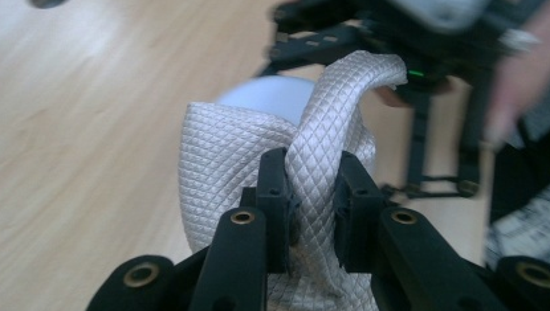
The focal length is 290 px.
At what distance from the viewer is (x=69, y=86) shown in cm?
28.9

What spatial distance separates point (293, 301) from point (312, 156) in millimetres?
48

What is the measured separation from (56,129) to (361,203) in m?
0.30

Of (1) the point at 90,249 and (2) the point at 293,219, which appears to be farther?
(1) the point at 90,249

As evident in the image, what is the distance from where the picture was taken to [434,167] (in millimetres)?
256

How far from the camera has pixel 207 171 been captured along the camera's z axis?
12.7cm

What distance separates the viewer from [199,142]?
0.13 metres

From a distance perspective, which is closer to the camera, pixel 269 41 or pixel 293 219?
pixel 293 219

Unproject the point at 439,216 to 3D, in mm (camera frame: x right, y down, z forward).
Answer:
(138, 51, 238)

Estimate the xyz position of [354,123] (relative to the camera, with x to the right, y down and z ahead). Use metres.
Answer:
(0.033, -0.013, 0.118)

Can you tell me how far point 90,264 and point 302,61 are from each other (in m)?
0.22

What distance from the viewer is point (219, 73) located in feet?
0.98

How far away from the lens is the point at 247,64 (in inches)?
11.92

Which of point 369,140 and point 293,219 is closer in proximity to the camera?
point 293,219

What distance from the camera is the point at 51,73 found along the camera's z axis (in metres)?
0.30

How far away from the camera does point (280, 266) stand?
3.10 inches

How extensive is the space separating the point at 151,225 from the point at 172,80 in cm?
14.7

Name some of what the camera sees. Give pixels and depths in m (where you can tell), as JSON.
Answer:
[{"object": "cloth", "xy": [221, 162], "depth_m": 0.126}, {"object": "white round container", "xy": [268, 97]}]
